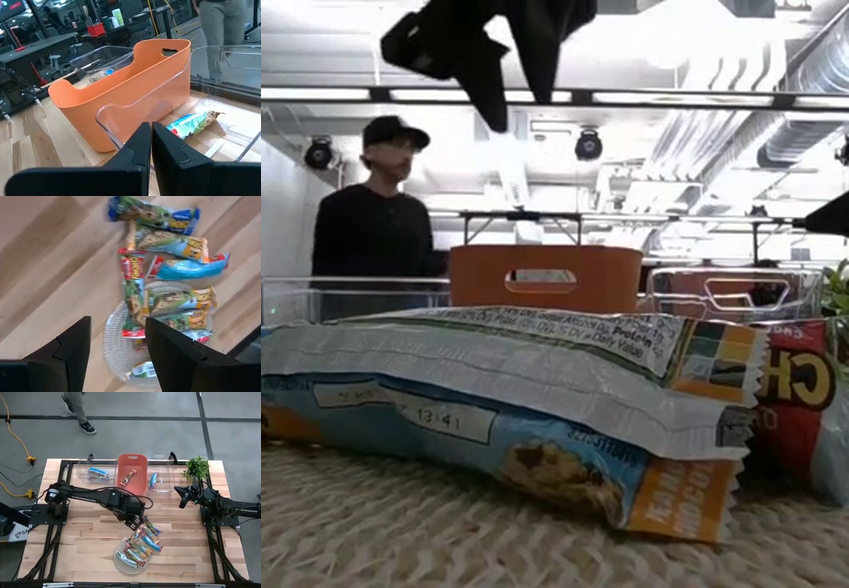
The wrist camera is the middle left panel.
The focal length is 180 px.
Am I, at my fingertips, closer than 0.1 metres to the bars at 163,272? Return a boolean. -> False
